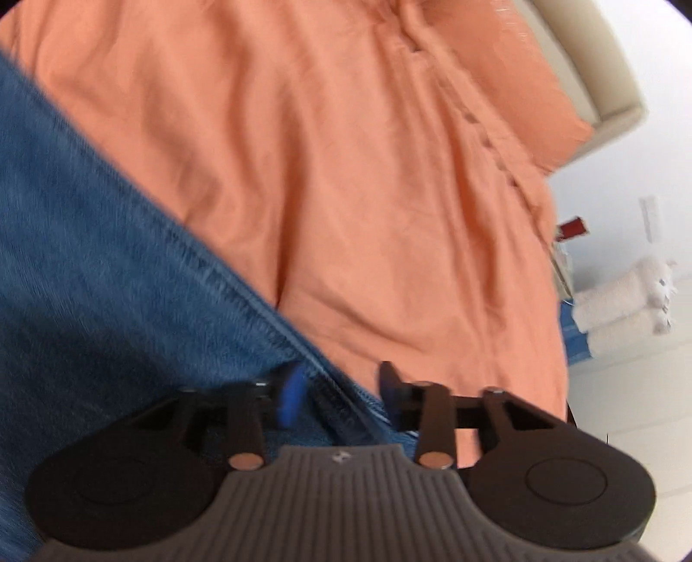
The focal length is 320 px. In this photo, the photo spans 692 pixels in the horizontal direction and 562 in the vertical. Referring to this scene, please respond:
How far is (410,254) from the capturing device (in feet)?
0.663

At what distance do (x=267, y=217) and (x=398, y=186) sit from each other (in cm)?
11.8

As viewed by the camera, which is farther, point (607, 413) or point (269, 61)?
point (607, 413)

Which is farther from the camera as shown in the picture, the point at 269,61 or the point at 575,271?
the point at 575,271

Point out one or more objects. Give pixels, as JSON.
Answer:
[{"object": "pants", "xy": [100, 268]}]

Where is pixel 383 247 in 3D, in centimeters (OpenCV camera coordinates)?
(2.4, -2.6, 18.9)

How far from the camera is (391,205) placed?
8.36 inches

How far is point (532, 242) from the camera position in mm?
501

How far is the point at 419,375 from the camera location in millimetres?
181

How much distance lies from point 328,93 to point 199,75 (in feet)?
0.346

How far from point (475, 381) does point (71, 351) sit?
0.747 feet

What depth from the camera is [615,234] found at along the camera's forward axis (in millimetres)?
1027

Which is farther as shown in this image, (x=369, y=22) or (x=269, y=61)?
(x=369, y=22)

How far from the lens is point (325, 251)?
156 millimetres

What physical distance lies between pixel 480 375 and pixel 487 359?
0.068 feet

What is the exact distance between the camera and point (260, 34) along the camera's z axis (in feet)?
0.577

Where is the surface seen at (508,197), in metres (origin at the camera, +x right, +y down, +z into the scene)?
(0.279, -0.156, 0.474)

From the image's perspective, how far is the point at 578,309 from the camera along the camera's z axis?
42.12 inches
